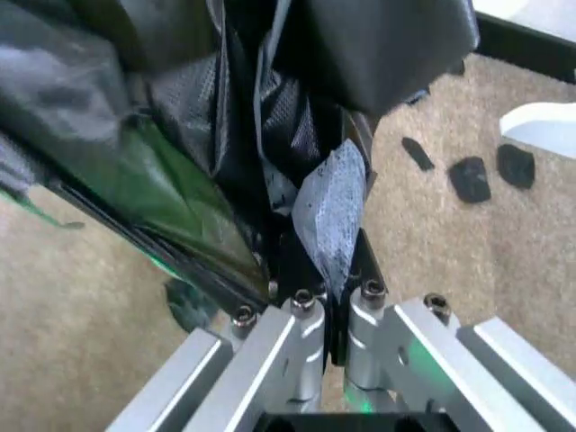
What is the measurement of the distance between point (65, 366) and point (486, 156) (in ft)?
1.94

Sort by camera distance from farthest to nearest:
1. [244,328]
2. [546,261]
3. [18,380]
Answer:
[546,261]
[18,380]
[244,328]

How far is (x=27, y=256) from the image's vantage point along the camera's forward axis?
1.087 ft

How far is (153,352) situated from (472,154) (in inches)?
19.04

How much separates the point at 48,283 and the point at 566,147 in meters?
0.73

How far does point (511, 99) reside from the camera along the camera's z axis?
487 mm

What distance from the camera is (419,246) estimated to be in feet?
1.28

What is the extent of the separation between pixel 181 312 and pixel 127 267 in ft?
0.26

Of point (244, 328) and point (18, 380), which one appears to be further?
point (18, 380)

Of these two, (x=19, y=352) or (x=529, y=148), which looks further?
(x=529, y=148)

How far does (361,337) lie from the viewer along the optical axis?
9.2 centimetres

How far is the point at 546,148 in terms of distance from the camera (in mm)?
458

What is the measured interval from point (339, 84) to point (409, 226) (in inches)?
12.99

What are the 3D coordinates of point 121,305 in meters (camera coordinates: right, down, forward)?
(-0.184, 0.074, 0.327)

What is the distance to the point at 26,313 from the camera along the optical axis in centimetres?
31.4

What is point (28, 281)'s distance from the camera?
0.32m

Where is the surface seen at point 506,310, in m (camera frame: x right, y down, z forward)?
(0.288, 0.091, 0.377)

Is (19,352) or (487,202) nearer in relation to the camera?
(19,352)

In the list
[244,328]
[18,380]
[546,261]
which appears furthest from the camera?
[546,261]

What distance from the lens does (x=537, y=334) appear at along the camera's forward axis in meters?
0.37

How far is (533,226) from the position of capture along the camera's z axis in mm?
420

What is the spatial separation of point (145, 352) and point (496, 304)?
432 millimetres

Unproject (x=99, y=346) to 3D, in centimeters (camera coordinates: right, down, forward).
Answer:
(-19.9, 10.3, 31.2)
